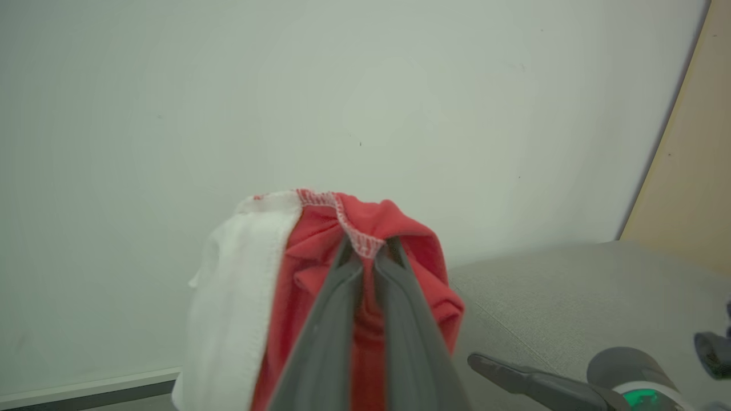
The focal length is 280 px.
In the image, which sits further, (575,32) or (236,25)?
(575,32)

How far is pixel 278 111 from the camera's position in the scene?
509mm

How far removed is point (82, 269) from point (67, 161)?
0.190 meters

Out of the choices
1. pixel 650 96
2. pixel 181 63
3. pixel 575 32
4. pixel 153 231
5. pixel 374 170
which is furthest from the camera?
pixel 650 96

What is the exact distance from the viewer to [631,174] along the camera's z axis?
45.97 inches

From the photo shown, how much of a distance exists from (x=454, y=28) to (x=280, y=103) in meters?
0.422

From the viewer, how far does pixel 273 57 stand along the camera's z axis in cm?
47.7

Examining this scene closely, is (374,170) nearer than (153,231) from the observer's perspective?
No

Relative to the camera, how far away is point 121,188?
0.443 metres

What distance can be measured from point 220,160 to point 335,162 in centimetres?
22.1

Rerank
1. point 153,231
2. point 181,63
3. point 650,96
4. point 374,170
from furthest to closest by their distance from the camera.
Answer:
1. point 650,96
2. point 374,170
3. point 153,231
4. point 181,63

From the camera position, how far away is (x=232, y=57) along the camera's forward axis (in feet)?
1.480

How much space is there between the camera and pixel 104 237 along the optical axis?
1.488 ft

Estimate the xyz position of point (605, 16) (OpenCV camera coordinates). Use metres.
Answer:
(0.699, -0.598, 0.765)

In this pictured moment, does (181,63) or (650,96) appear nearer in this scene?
(181,63)

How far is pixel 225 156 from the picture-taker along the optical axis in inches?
19.54

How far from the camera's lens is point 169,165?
46.4 cm

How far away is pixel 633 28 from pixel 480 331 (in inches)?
43.30

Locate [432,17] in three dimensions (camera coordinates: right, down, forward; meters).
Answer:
(0.134, -0.426, 0.572)

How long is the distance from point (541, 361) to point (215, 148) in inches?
26.52

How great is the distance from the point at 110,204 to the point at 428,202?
666 millimetres

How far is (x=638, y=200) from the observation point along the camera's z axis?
1091 millimetres

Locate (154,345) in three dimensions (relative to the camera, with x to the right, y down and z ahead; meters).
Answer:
(-0.449, 0.268, 0.553)
